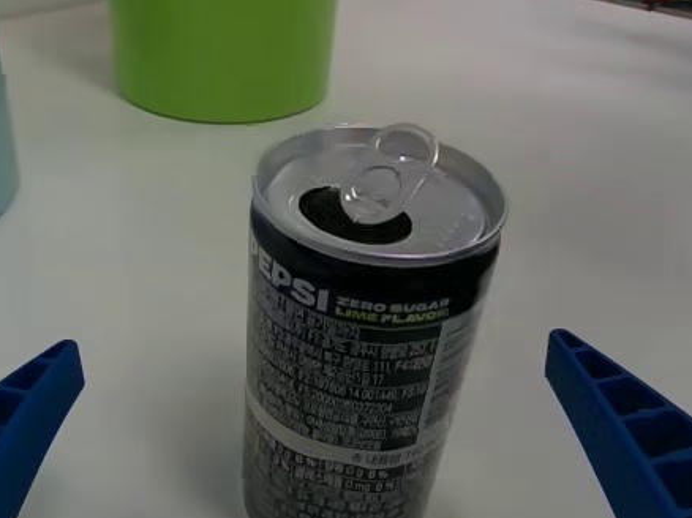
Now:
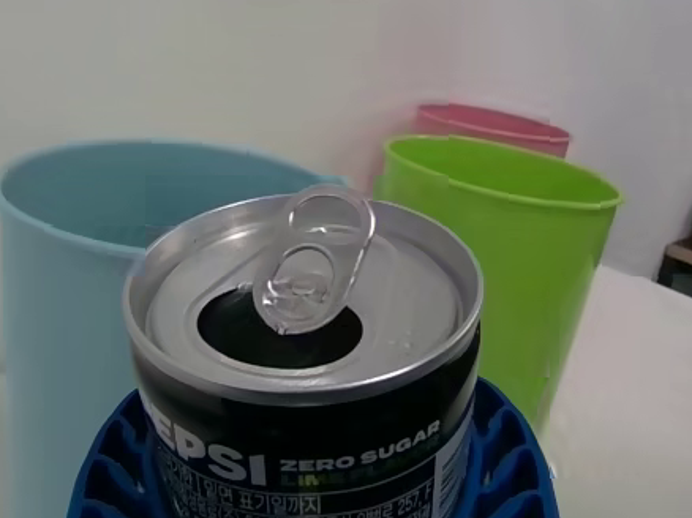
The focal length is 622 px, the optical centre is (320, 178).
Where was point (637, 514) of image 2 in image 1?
[431, 112]
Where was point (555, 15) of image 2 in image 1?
out of view
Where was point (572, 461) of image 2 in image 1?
[372, 88]
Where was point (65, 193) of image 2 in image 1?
out of view
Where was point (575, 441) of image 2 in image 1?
[378, 75]
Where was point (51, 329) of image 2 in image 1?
out of view
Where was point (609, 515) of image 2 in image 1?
[402, 117]
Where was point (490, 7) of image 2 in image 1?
out of view
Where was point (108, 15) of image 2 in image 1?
out of view
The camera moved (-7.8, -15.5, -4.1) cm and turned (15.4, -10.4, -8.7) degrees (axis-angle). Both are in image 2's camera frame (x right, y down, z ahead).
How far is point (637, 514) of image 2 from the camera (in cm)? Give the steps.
Same point in image 1: (431, 112)
Lens distortion: small
Without the rotation = (431, 112) rotated by (-15.4, 10.4, 8.7) degrees = (551, 309)
Disparity in y = 309 - 514 = -205 px
Pixels from centre = 309 - 178 = 131 px
Depth = (focal length * move down - pixels from centre * move ahead) / disparity = (622 * (-15.5) - 131 * (-4.1)) / (-205) = (-9641 - (-537.1)) / (-205) = -9103.9 / (-205) = 44.4 cm
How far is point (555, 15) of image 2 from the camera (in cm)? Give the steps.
Same point in image 1: out of view, so can't triangulate
Estimated depth: about 82.4 cm
